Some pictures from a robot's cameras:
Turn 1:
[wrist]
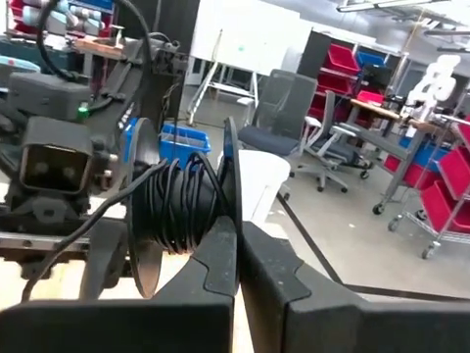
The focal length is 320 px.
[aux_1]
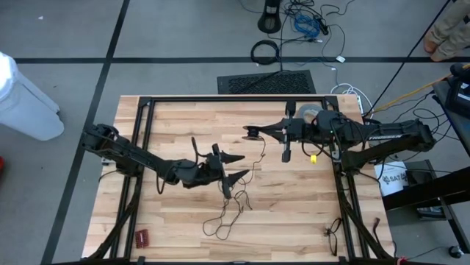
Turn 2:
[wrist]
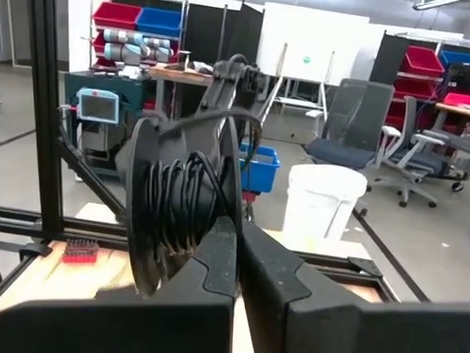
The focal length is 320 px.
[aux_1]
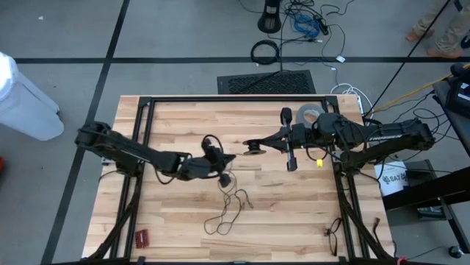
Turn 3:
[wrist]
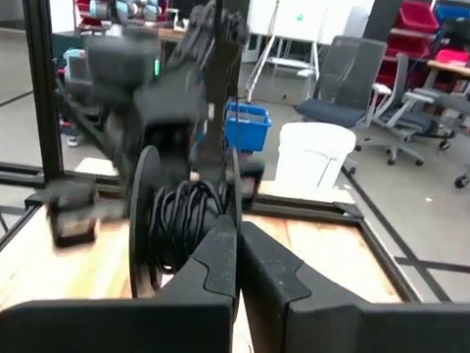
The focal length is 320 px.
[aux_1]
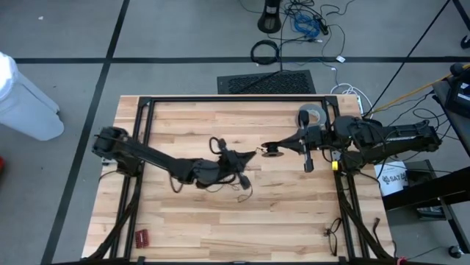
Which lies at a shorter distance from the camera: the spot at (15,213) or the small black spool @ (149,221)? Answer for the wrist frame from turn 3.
the small black spool @ (149,221)
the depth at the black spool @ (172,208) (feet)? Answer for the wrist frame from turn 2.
about 0.4 ft
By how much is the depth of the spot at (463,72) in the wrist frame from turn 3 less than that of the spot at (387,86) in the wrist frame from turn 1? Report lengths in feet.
3.1 ft
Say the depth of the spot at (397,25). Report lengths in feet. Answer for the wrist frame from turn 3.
about 13.1 ft
